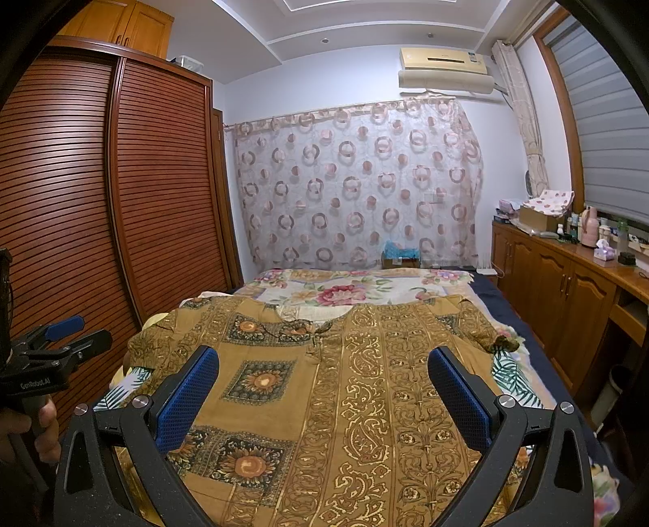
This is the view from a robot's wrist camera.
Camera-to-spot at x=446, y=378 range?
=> 9 cm
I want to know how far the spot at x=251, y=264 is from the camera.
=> 253 cm
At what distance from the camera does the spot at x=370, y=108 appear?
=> 179 cm
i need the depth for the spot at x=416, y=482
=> 16 cm
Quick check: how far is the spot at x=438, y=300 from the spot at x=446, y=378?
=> 49 cm
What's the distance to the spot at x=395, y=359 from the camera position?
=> 37 cm
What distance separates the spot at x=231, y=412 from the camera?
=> 29 cm
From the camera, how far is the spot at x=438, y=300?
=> 53 cm
